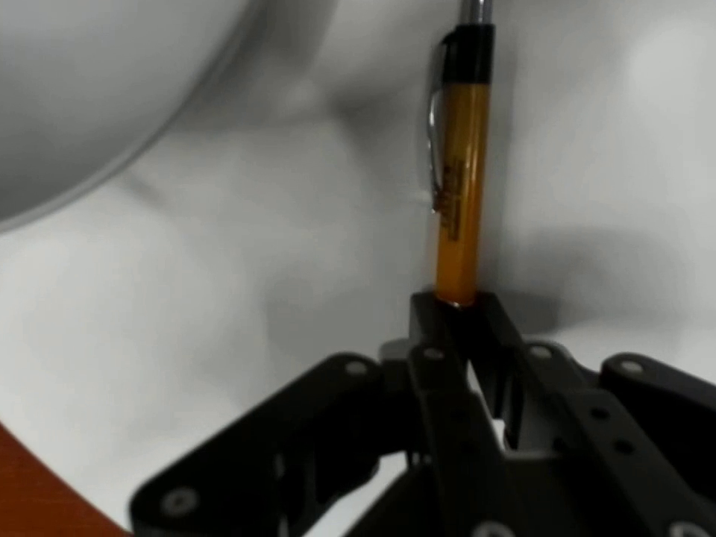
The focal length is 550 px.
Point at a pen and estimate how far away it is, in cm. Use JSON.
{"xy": [464, 180], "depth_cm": 14.9}
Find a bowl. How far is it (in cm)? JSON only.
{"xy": [42, 111], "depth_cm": 13.0}
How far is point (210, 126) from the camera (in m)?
0.156
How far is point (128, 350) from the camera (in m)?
0.183
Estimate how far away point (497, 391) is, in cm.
13.5
